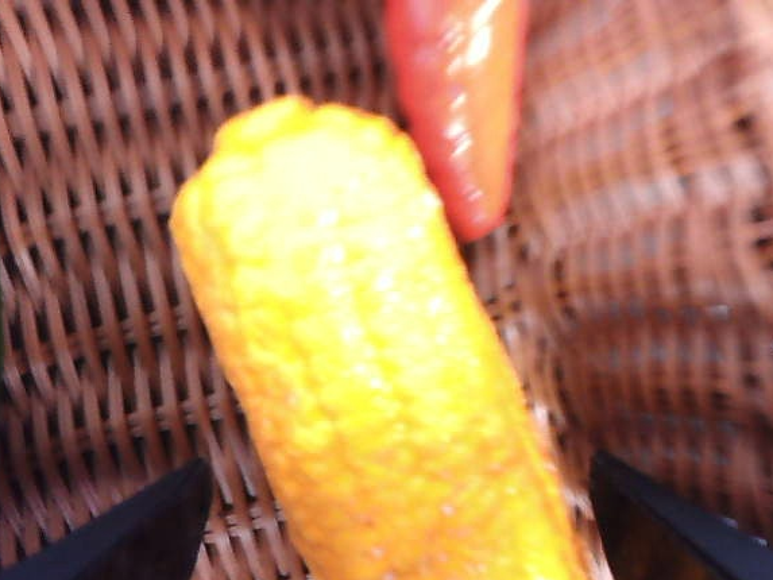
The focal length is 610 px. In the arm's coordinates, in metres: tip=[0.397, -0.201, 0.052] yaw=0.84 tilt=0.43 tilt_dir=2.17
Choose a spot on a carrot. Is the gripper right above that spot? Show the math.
Carrot: at (462, 95)
Going straight down, the gripper lands at: (407, 471)
Error right in the image ≈ 0.009 m
Error up in the image ≈ 0.072 m
Image right, in the arm's axes = (cos(yaw), sin(yaw)) = (cos(0.84), sin(0.84)) = (0.667, 0.745)
Image up, in the arm's axes = (-sin(yaw), cos(yaw)) = (-0.745, 0.667)
Move = error right · image right + error up · image up = 0.009 · (0.667, 0.745) + 0.072 · (-0.745, 0.667) = (-0.048, 0.055) m
Goal = tip + move = (0.397, -0.201) + (-0.048, 0.055) = (0.349, -0.146) m
Distance to move = √((-0.048)² + 0.055²) = 0.073 m
Lined up (within 0.02 m)? 0.073 ≥ 0.02, so no
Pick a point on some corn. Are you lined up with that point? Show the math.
Corn: at (378, 406)
Going straight down, the gripper lands at: (407, 471)
Error right in the image ≈ -0.008 m
Error up in the image ≈ 0.016 m
Image right, in the arm's axes = (cos(yaw), sin(yaw)) = (cos(0.84), sin(0.84)) = (0.667, 0.745)
Image up, in the arm's axes = (-sin(yaw), cos(yaw)) = (-0.745, 0.667)
Move = error right · image right + error up · image up = -0.008 · (0.667, 0.745) + 0.016 · (-0.745, 0.667) = (-0.017, 0.005) m
Goal = tip + move = (0.397, -0.201) + (-0.017, 0.005) = (0.380, -0.196) m
Distance to move = √((-0.017)² + 0.005²) = 0.018 m
Lined up (within 0.02 m)? 0.018 < 0.02, so yes
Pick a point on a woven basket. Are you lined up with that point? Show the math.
Woven basket: at (634, 271)
Going straight down, the gripper lands at: (407, 471)
Error right in the image ≈ 0.042 m
Error up in the image ≈ 0.039 m
Image right, in the arm's axes = (cos(yaw), sin(yaw)) = (cos(0.84), sin(0.84)) = (0.667, 0.745)
Image up, in the arm's axes = (-sin(yaw), cos(yaw)) = (-0.745, 0.667)
Move = error right · image right + error up · image up = 0.042 · (0.667, 0.745) + 0.039 · (-0.745, 0.667) = (-0.001, 0.057) m
Goal = tip + move = (0.397, -0.201) + (-0.001, 0.057) = (0.396, -0.144) m
Distance to move = √((-0.001)² + 0.057²) = 0.057 m
Lined up (within 0.02 m)? 0.057 ≥ 0.02, so no
